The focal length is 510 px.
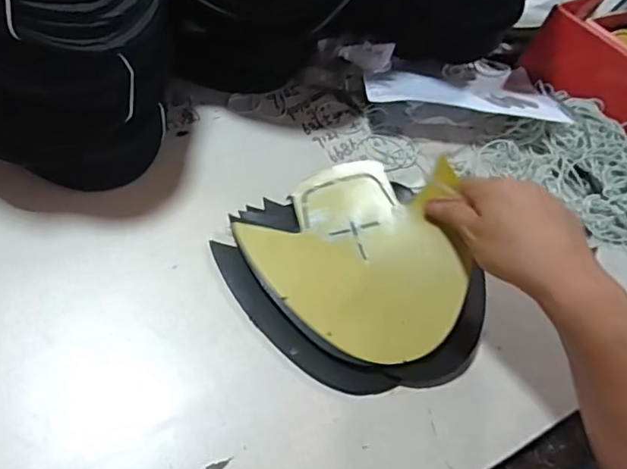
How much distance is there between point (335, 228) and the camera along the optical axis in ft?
1.549

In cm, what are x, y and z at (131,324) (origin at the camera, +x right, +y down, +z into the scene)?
(-15.0, 7.5, 40.4)

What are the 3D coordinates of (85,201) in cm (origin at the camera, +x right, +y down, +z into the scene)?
(-22.3, -3.2, 46.7)

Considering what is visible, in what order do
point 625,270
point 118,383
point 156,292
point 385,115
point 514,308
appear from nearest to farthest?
point 118,383 → point 156,292 → point 514,308 → point 625,270 → point 385,115

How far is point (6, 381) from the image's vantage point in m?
0.354

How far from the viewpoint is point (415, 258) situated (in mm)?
459

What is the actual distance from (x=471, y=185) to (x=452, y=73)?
0.269 meters

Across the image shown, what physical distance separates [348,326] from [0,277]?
0.296 m

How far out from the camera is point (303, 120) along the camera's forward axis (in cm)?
58.6

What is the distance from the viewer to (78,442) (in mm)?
342

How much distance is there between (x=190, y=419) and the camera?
37.3 centimetres

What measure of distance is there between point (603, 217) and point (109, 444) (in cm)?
49.3

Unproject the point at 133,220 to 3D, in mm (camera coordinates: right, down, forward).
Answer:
(-171, -13, 464)

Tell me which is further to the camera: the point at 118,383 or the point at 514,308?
the point at 514,308

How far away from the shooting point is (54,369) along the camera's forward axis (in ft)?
1.207

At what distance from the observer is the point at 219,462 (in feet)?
1.185

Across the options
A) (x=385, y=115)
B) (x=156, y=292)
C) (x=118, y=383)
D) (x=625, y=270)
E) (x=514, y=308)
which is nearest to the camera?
(x=118, y=383)

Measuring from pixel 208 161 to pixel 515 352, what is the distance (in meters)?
0.319

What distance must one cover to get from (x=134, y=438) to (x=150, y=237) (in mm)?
177

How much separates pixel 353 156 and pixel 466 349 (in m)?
0.227

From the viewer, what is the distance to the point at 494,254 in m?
0.398

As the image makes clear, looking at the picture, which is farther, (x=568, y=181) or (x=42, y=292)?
(x=568, y=181)

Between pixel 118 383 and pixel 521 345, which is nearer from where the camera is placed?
pixel 118 383
